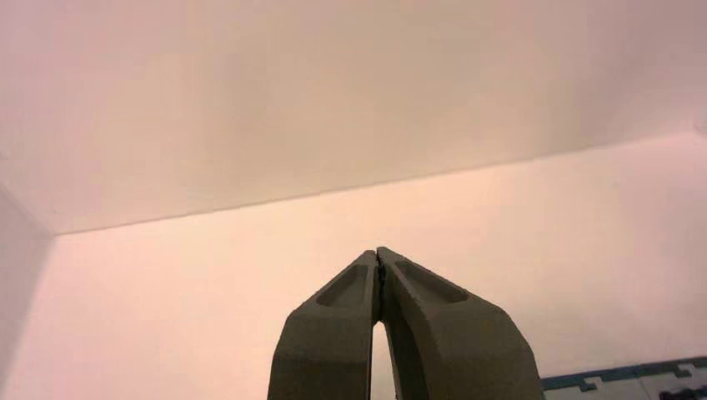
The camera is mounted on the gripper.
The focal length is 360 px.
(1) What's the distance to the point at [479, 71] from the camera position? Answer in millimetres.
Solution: 470
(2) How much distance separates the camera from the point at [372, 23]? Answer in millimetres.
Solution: 395
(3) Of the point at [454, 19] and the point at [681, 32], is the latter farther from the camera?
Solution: yep
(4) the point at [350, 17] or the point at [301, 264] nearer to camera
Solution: point at [350, 17]
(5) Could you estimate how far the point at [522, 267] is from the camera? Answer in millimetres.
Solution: 512
